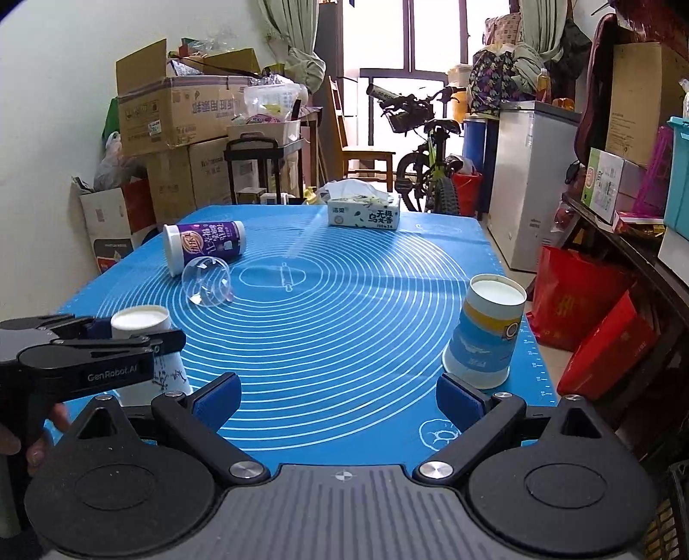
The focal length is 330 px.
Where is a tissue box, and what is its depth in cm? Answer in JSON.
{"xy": [371, 213], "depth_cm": 57.9}
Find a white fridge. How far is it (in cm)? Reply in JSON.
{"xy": [534, 158], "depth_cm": 109.2}
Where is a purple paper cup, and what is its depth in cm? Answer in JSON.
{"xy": [223, 240], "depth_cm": 46.1}
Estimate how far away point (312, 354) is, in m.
0.313
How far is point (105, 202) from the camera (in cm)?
96.5
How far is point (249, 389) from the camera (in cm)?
27.2
